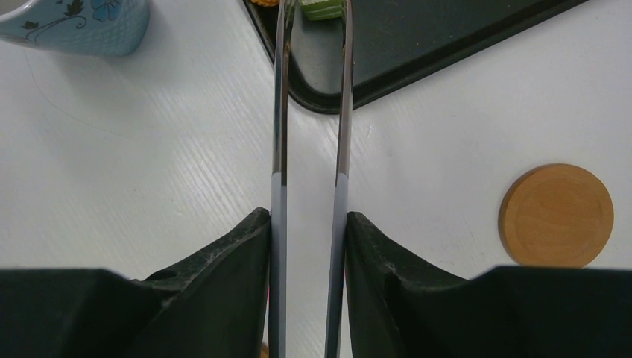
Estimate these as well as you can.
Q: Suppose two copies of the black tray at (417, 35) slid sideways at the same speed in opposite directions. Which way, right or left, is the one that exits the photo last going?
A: Left.
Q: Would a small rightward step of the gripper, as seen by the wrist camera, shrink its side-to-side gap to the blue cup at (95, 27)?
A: No.
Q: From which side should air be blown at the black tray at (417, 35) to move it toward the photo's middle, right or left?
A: Right.
